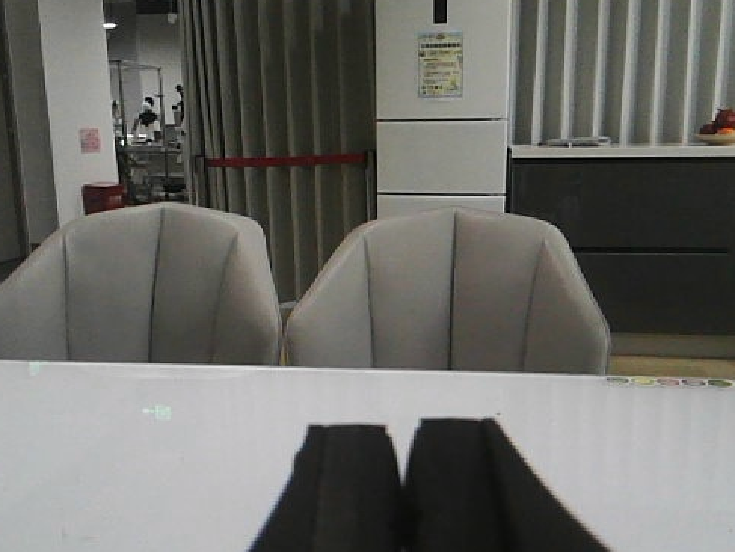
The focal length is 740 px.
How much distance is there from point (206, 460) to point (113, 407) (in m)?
0.18

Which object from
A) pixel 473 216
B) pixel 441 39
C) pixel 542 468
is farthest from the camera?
pixel 441 39

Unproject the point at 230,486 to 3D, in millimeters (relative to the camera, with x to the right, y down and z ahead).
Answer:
(-113, 174, 619)

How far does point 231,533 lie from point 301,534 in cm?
49.7

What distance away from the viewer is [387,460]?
0.334 feet

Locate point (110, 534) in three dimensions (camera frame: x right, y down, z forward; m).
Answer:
(-0.187, 0.189, 0.552)

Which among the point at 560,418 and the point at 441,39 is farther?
the point at 441,39

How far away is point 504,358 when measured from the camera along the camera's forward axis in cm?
112.3

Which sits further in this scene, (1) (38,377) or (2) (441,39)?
(2) (441,39)

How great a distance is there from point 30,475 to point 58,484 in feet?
0.12

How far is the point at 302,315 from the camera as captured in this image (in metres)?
1.11

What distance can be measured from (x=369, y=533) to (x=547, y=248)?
1.06 metres

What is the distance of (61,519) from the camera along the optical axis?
0.57 metres

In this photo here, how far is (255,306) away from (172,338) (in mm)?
190

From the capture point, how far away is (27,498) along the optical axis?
2.000 feet

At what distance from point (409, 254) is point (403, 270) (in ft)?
0.10

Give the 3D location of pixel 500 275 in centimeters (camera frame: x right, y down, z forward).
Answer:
(20.6, -0.1, 113.7)

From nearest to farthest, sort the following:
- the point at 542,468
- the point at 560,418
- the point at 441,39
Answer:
the point at 542,468 < the point at 560,418 < the point at 441,39

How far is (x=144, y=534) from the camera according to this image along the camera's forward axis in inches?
21.59

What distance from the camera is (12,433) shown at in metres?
0.74

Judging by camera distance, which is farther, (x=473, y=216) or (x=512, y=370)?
(x=473, y=216)

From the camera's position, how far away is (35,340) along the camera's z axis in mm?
1190

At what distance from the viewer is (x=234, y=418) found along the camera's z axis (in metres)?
0.76
